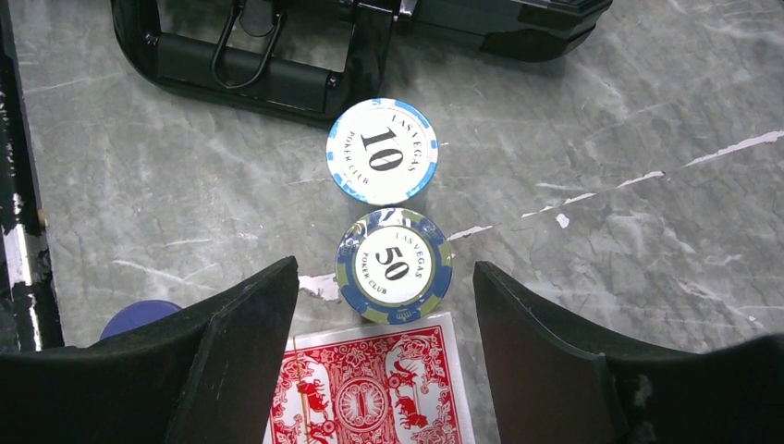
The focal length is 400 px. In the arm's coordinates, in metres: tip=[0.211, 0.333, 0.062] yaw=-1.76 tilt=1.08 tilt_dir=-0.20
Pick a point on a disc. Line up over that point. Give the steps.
Disc: at (393, 263)
Going straight down, the gripper lands at: (383, 270)
Error right in the image ≈ 0.004 m
Error up in the image ≈ 0.002 m
Image right, in the arm's axes = (cos(yaw), sin(yaw)) = (cos(-1.76), sin(-1.76)) = (-0.188, -0.982)
Image up, in the arm's axes = (-sin(yaw), cos(yaw)) = (0.982, -0.188)
Move = error right × image right + error up × image up = 0.004 × (-0.188, -0.982) + 0.002 × (0.982, -0.188) = (0.001, -0.004) m
Target = tip + move = (0.211, 0.333) + (0.001, -0.004) = (0.212, 0.329) m
Length of the move = √(0.001² + (-0.004)²) = 0.004 m
Lined up before moving (within 0.02 m)? 0.004 < 0.02, so yes
